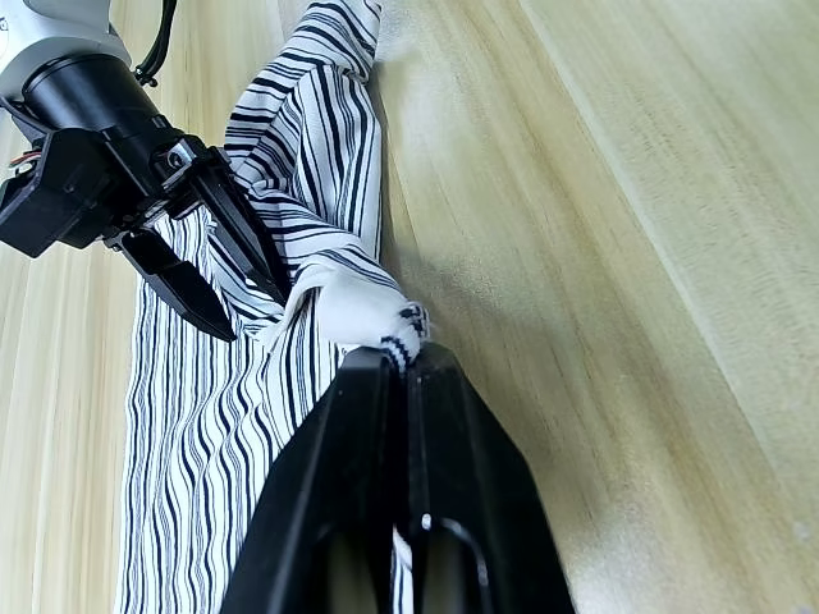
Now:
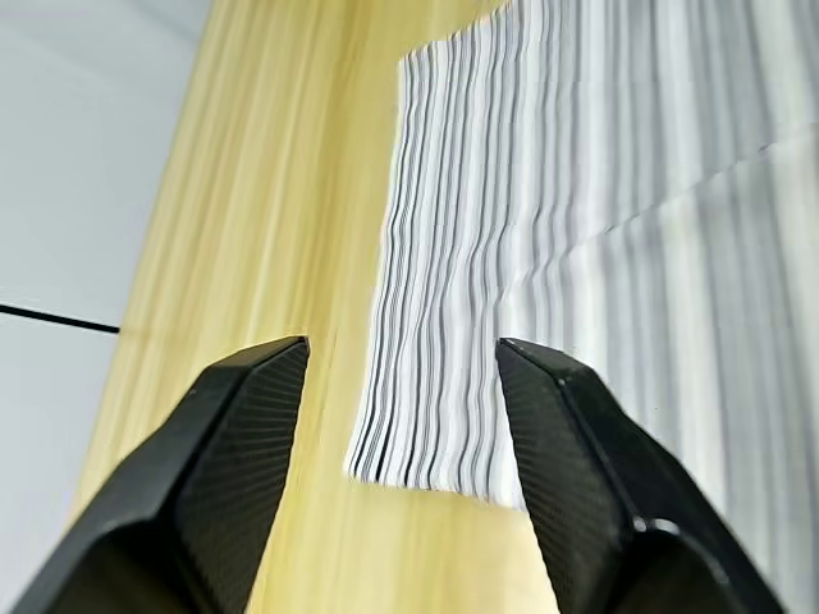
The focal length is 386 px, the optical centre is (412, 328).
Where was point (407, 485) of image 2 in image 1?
out of view
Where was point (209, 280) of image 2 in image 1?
[2, 487]
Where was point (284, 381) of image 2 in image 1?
on the gripper
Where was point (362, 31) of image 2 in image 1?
hidden
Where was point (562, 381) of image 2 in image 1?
on the gripper
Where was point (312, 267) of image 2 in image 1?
[92, 456]
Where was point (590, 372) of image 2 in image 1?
on the gripper
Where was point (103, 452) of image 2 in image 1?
out of view
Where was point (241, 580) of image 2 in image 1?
on the gripper
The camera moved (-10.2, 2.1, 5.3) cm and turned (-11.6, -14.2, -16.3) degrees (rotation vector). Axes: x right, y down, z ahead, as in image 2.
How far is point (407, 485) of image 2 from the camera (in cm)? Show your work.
Match in image 1: out of view, so can't triangulate
Depth by eye ≈ 21.9 cm
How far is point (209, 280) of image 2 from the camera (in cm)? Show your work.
Match in image 1: (2, 487)
Lens distortion: too large to triangulate
Depth by eye ≈ 48.7 cm
